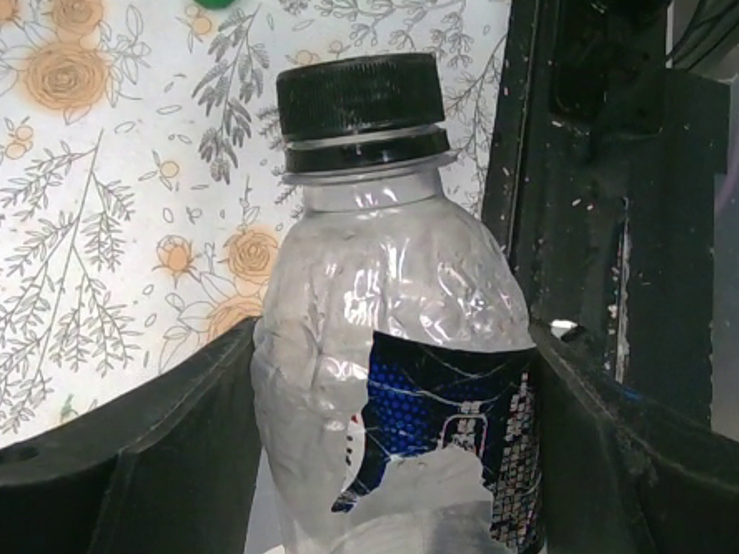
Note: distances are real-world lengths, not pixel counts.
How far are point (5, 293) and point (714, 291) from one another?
0.376 metres

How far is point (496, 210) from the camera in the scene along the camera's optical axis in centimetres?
36.6

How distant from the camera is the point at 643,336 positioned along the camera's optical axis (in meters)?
0.352

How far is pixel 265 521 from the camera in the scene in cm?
30.9

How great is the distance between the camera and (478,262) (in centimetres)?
11.4

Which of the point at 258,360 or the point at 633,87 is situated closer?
the point at 258,360

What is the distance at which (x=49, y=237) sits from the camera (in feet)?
1.086

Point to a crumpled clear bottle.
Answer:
(385,338)

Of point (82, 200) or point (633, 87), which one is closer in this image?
point (82, 200)

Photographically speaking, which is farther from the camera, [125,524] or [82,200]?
[82,200]

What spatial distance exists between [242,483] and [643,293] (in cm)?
29.3

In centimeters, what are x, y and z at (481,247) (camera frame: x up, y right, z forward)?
(0.5, 2.0, 11.7)

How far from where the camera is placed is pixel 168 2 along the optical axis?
371mm

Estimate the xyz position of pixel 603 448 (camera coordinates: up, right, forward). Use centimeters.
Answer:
(-2.4, 3.3, 9.0)

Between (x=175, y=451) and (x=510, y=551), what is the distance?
61mm

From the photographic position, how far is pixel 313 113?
110mm

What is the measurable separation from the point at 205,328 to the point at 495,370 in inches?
9.57

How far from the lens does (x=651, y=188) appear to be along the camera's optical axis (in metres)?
0.376
